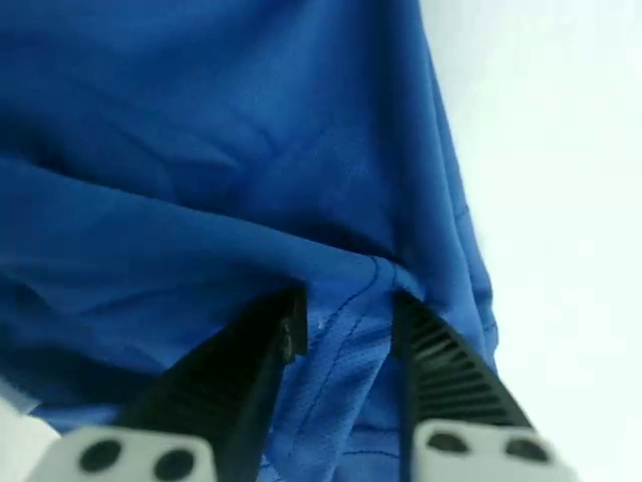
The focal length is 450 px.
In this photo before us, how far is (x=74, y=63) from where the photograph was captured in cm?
12.1

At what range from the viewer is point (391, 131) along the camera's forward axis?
0.130 m

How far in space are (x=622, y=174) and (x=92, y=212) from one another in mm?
160

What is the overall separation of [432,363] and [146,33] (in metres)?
0.109

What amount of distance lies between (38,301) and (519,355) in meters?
0.161

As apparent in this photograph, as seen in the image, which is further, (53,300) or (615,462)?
(615,462)

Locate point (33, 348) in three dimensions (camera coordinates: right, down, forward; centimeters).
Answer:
(-9.4, 3.4, 14.4)

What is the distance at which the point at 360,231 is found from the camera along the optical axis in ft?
0.457

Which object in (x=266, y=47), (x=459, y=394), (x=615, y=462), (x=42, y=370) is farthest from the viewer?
(x=615, y=462)

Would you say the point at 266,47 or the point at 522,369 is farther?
the point at 522,369

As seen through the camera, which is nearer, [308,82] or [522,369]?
[308,82]

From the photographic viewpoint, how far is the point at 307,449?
153 mm

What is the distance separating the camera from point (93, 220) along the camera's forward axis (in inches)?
4.95

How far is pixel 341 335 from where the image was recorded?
0.474 feet

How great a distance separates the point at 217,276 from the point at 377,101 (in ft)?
0.229

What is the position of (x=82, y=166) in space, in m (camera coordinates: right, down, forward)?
(-0.070, -0.021, 0.129)

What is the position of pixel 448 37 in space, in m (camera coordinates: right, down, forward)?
(0.033, -0.057, 0.127)

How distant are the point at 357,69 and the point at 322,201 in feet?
0.126

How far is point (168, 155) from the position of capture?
0.424ft

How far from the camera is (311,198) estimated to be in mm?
137

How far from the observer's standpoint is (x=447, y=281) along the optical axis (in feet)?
0.459

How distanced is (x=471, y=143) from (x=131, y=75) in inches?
3.89

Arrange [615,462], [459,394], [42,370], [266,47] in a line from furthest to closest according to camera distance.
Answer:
[615,462] → [42,370] → [266,47] → [459,394]
